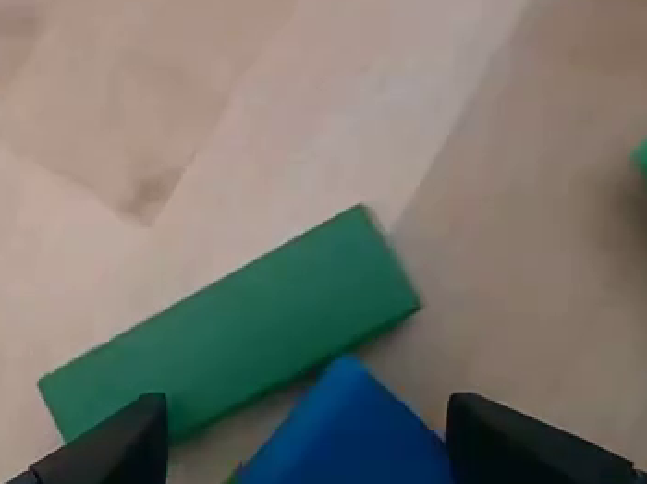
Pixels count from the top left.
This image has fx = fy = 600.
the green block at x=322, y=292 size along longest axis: 7.4cm
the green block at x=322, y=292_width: 2.3cm
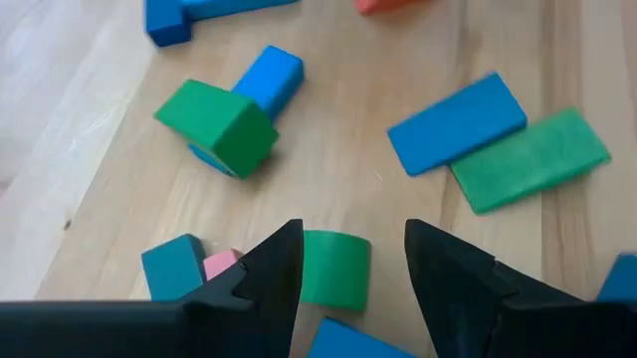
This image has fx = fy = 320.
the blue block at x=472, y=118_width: 3.1cm
